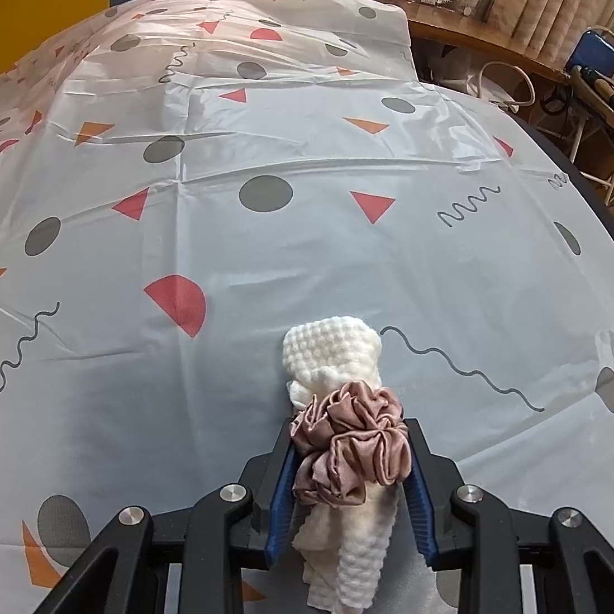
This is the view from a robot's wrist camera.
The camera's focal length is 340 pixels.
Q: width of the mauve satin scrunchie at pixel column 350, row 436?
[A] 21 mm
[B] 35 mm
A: [B] 35 mm
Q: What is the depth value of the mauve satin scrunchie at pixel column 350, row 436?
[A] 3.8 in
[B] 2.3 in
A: [A] 3.8 in
